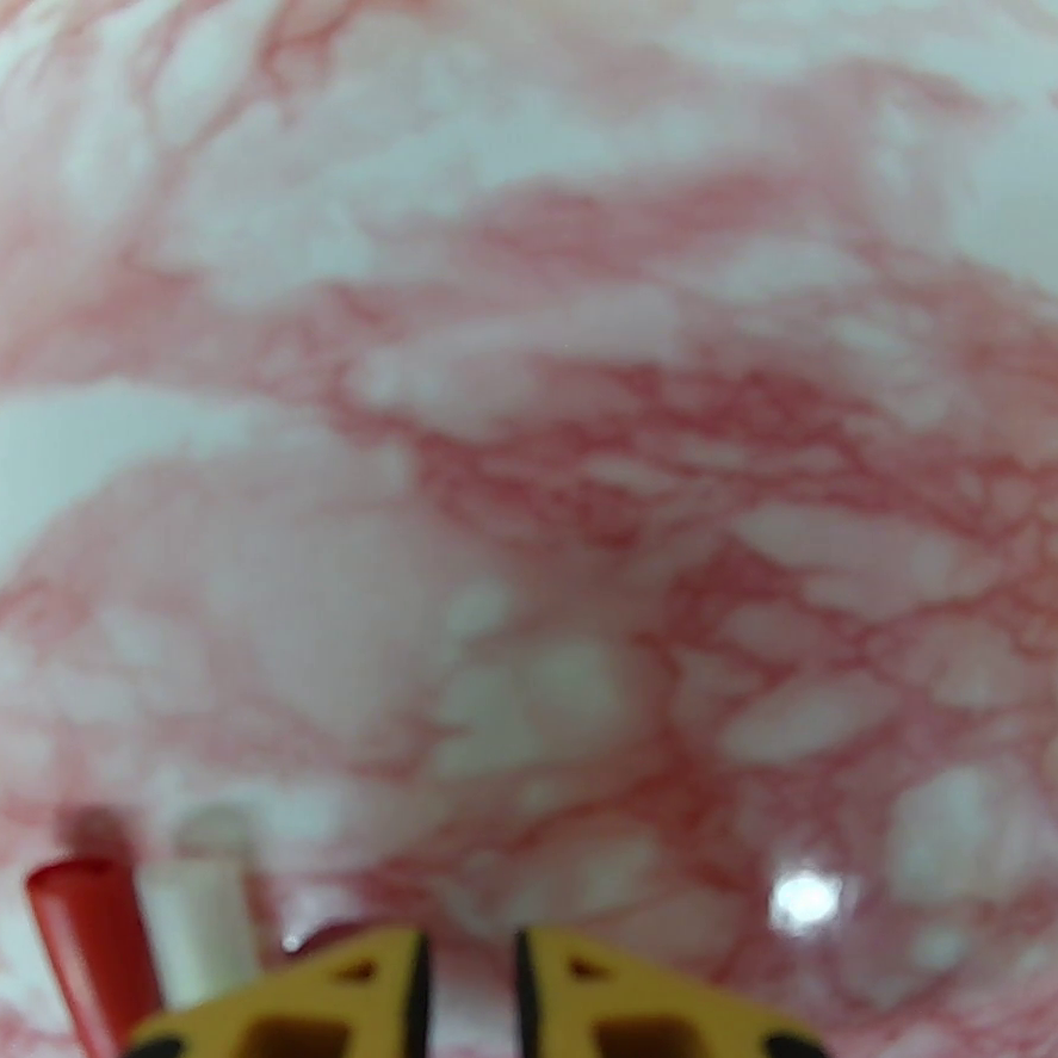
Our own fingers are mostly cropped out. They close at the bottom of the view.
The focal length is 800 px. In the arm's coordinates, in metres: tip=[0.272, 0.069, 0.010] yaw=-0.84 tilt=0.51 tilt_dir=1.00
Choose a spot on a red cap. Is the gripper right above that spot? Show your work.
Red cap: pixel (80, 897)
Going straight down, the gripper lands at: (507, 930)
Gap right in the picture ≈ -0.063 m
Gap up in the picture ≈ 0.002 m
Picture right, in the arm's axes = (cos(yaw), sin(yaw)) = (cos(-0.84), sin(-0.84)) = (0.667, -0.745)
Picture up, in the arm's axes = (-sin(yaw), cos(yaw)) = (0.745, 0.667)
Move = gap right × picture right + gap up × picture up = -0.063 × (0.667, -0.745) + 0.002 × (0.745, 0.667) = (-0.041, 0.048) m
New position = tip + move = (0.272, 0.069) + (-0.041, 0.048) = (0.231, 0.117) m
Distance to move = √((-0.041)² + 0.048²) = 0.063 m
Lined up (within 0.02 m)? 0.063 ≥ 0.02, so no
